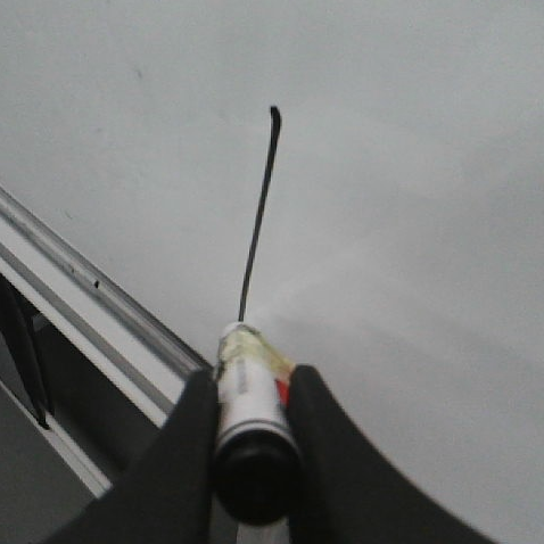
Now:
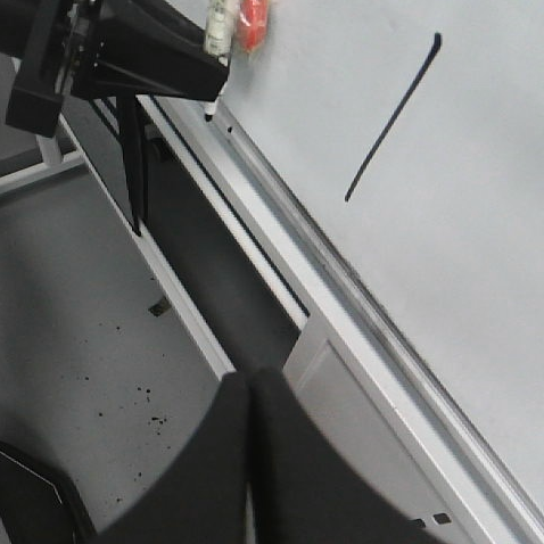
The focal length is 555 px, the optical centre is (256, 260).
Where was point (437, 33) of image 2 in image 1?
[273, 107]
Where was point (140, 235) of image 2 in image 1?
[48, 427]
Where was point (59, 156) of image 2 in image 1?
out of view
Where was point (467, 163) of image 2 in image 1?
[354, 253]
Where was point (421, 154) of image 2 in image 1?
[300, 256]
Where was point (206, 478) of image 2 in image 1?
on the gripper
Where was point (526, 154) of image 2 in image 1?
[418, 222]
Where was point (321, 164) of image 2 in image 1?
[199, 298]
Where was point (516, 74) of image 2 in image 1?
[373, 128]
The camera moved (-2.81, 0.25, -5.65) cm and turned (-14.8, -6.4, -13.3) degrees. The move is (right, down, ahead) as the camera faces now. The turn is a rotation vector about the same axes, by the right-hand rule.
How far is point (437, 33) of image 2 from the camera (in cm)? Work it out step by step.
Same point in image 1: (273, 107)
Lens distortion: small
With the camera's turn undone = (273, 107) rotated by (14.8, 6.4, 13.3) degrees = (398, -48)
Disparity in y = -48 - 33 = -81 px
Pixels from centre = -48 - 260 = -308 px
Depth = (focal length * move down - pixels from centre * move ahead) / disparity = (555 * 0.25 - (-308) * (-5.65)) / (-81) = (138.75 - 1740.2) / (-81) = -1601.45 / (-81) = 19.8 cm
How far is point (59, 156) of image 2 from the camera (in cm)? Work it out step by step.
Same point in image 1: out of view, so can't triangulate
Depth by eye ~ 126.5 cm
